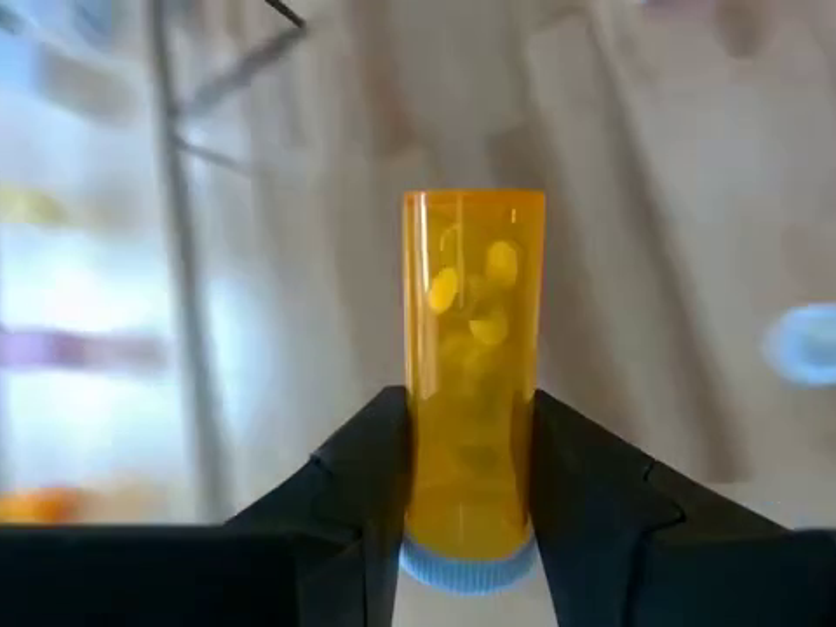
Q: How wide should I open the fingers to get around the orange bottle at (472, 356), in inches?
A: About 0.8 in
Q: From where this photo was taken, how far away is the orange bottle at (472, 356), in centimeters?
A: About 8.6 cm
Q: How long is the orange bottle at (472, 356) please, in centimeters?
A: About 6.2 cm
